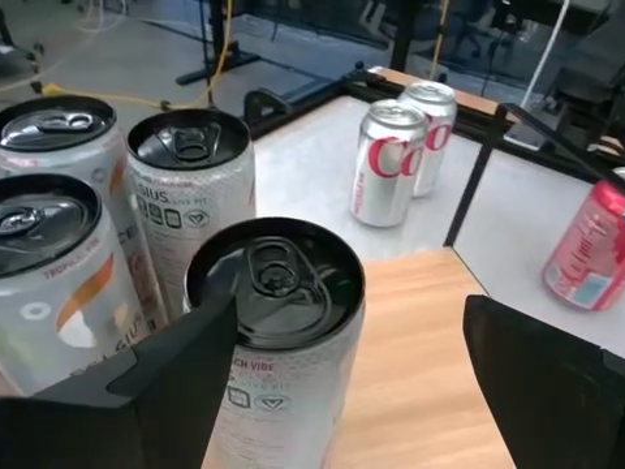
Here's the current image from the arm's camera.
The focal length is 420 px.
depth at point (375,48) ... 341.5 centimeters
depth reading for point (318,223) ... 46.0 centimeters
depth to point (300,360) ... 11.3 centimeters
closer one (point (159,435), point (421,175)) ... point (159,435)
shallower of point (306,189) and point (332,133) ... point (306,189)
